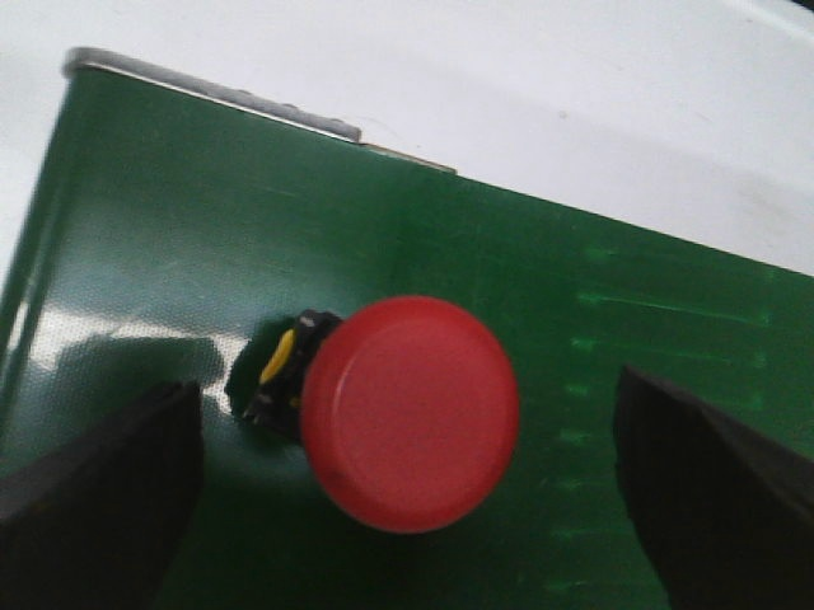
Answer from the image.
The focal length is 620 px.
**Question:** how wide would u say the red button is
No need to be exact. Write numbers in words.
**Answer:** Forty millimetres

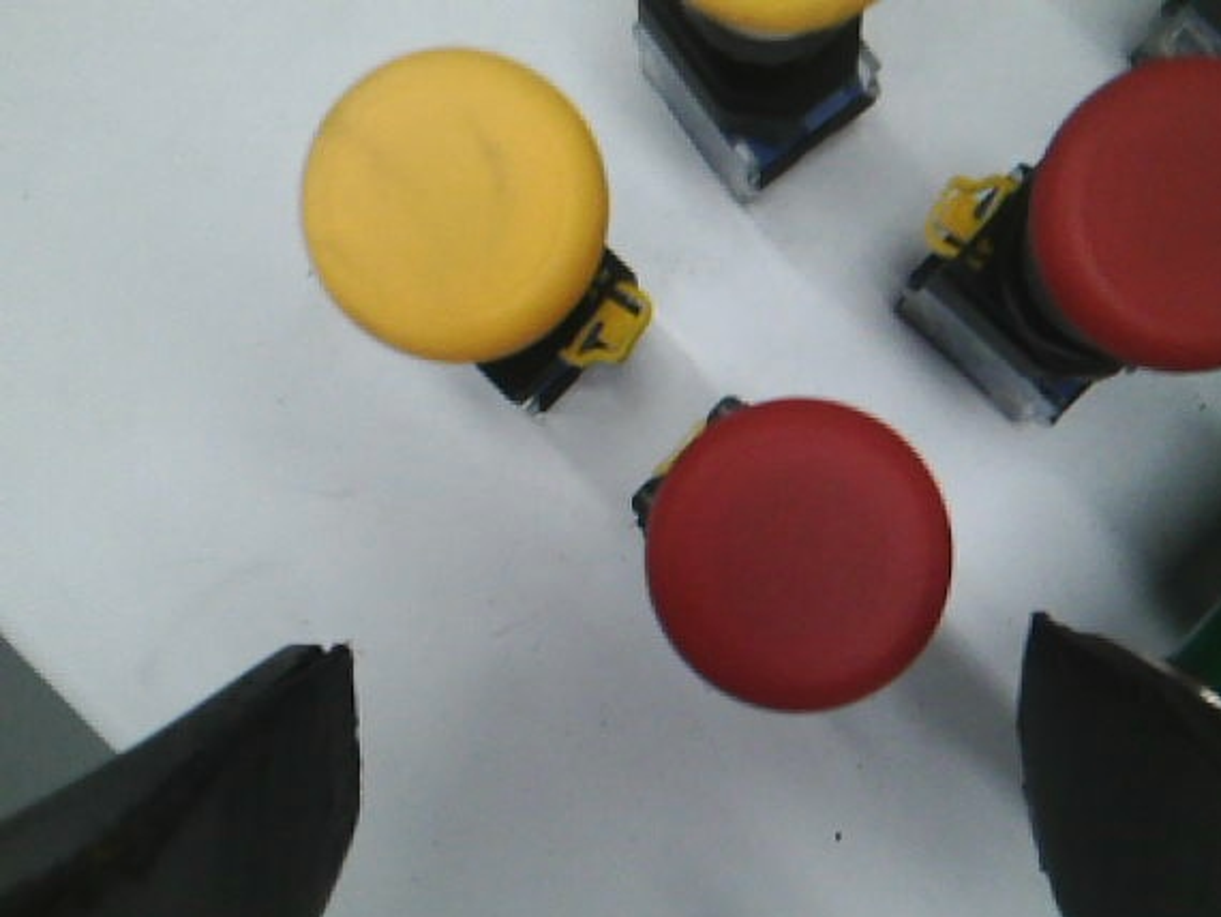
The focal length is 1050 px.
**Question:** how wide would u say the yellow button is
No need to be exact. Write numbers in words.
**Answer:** Thirty-seven millimetres

